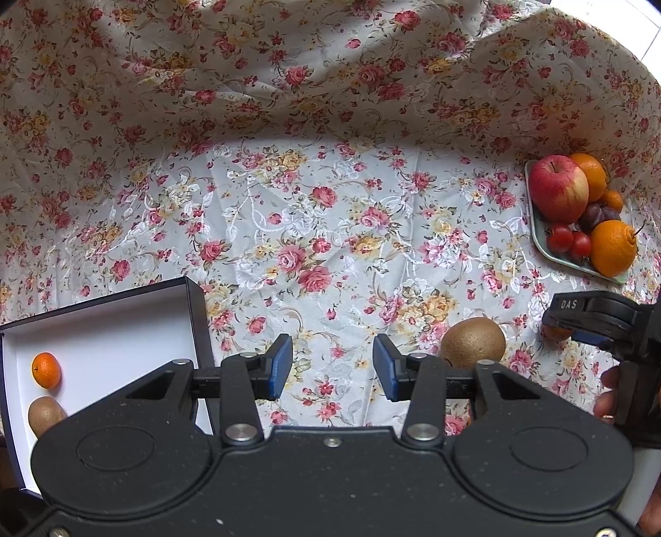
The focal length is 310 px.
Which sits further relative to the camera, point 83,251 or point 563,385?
point 83,251

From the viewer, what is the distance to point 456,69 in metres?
0.248

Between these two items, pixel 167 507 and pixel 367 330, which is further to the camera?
pixel 367 330

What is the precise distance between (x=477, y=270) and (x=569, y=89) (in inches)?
9.78

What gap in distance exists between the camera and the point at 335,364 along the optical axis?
0.825 feet

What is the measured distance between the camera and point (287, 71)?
28.0 centimetres

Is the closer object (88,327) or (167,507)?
(167,507)

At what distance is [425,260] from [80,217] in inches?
17.19

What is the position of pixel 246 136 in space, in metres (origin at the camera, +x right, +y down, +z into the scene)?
(-0.107, -0.162, 0.341)

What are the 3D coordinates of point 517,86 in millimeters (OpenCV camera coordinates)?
(201, -200, 250)

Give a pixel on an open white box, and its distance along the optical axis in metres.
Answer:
(124,322), 0.252 metres

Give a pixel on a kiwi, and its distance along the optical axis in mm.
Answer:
[473, 342], 217 mm

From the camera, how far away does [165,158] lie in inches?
13.07

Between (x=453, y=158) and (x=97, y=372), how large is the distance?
0.464 metres

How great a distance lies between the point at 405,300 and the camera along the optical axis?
0.888ft

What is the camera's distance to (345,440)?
61mm

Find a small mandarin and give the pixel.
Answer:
[46,370]

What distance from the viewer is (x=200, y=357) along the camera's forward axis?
0.210 meters

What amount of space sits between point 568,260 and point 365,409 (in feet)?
0.925

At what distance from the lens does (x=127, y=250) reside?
28.4 centimetres
